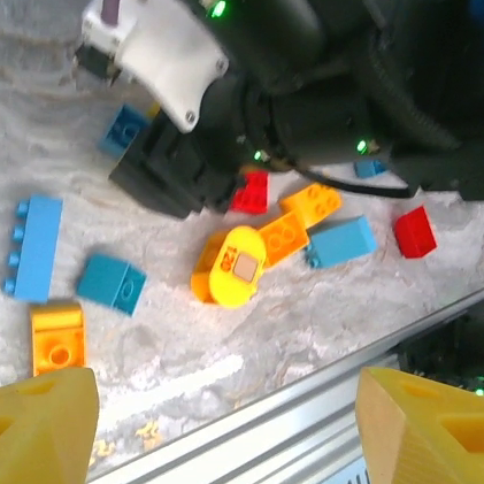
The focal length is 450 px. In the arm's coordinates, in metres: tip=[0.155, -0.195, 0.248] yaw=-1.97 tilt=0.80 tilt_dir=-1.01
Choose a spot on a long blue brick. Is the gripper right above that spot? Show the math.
Long blue brick: pixel (35, 247)
Going straight down, the gripper lands at: (49, 335)
Gap right in the image ≈ -0.013 m
Gap up in the image ≈ 0.052 m
Image right, in the arm's axes = (cos(yaw), sin(yaw)) = (cos(-1.97), sin(-1.97)) = (-0.389, -0.921)
Image up, in the arm's axes = (-sin(yaw), cos(yaw)) = (0.921, -0.389)
Move = gap right · image right + gap up · image up = -0.013 · (-0.389, -0.921) + 0.052 · (0.921, -0.389) = (0.053, -0.008) m
New position = tip + move = (0.155, -0.195) + (0.053, -0.008) = (0.208, -0.203) m
Distance to move = √(0.053² + (-0.008)²) = 0.054 m
Lined up (within 0.02 m)? 0.054 ≥ 0.02, so no
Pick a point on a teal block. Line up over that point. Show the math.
Teal block: pixel (112, 283)
Going straight down, the gripper lands at: (49, 335)
Gap right in the image ≈ 0.036 m
Gap up in the image ≈ 0.033 m
Image right, in the arm's axes = (cos(yaw), sin(yaw)) = (cos(-1.97), sin(-1.97)) = (-0.389, -0.921)
Image up, in the arm's axes = (-sin(yaw), cos(yaw)) = (0.921, -0.389)
Move = gap right · image right + gap up · image up = 0.036 · (-0.389, -0.921) + 0.033 · (0.921, -0.389) = (0.016, -0.046) m
New position = tip + move = (0.155, -0.195) + (0.016, -0.046) = (0.171, -0.241) m
Distance to move = √(0.016² + (-0.046)²) = 0.049 m
Lined up before moving (within 0.02 m)? 0.049 ≥ 0.02, so no
